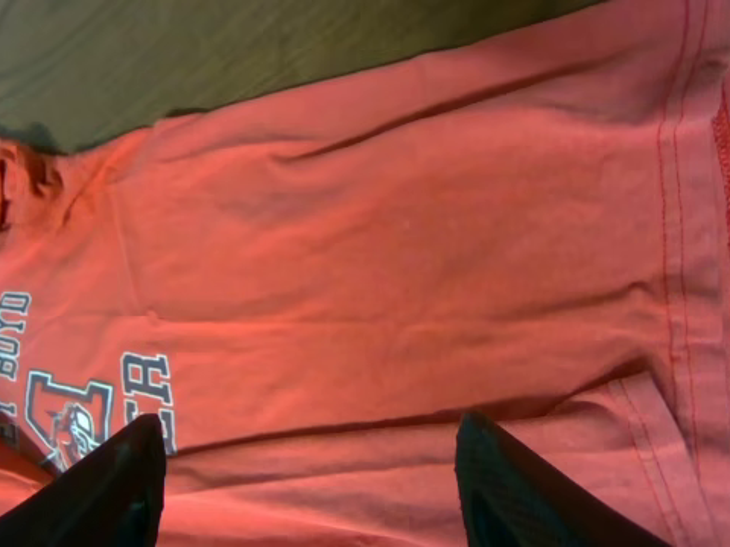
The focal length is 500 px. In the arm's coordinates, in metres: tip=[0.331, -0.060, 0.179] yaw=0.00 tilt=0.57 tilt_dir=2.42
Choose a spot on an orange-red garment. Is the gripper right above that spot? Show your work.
Orange-red garment: at (452, 233)
Spot straight below the gripper: (463, 317)
Error right in the picture ≈ -0.007 m
Error up in the picture ≈ 0.045 m
Picture right, in the arm's axes = (cos(yaw), sin(yaw)) = (cos(0.00), sin(0.00)) = (1.000, 0.000)
Picture up, in the arm's axes = (-sin(yaw), cos(yaw)) = (0.000, 1.000)
Move = error right × picture right + error up × picture up = -0.007 × (1.000, 0.000) + 0.045 × (0.000, 1.000) = (-0.007, 0.045) m
New position = tip + move = (0.331, -0.060) + (-0.007, 0.045) = (0.324, -0.015) m
Distance to move = √((-0.007)² + 0.045²) = 0.046 m
Lined up (within 0.02 m)? 0.046 ≥ 0.02, so no
